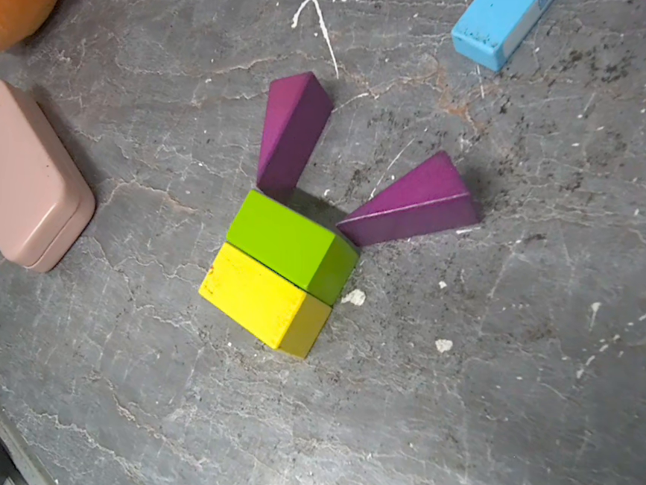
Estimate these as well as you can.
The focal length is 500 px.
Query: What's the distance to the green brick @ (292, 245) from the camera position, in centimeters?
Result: Approximately 24.6cm
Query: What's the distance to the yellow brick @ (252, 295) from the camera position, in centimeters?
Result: Approximately 24.9cm
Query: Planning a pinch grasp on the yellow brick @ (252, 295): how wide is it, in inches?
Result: Approximately 1.1in
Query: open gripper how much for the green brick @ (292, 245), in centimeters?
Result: Approximately 2.9cm
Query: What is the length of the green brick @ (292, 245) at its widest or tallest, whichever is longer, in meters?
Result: Approximately 0.066m
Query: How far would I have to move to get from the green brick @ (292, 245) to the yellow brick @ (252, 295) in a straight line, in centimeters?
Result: Approximately 3.0cm
